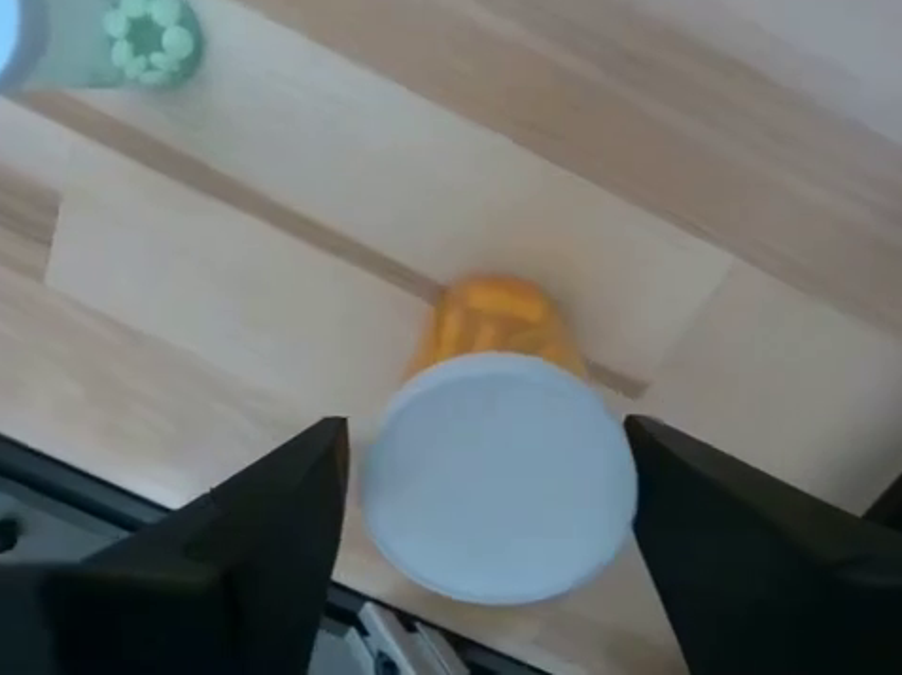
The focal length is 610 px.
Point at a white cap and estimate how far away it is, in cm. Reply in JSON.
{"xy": [500, 467], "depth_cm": 9.4}
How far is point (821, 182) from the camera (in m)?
0.136
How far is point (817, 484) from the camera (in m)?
0.163
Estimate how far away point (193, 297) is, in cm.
16.1
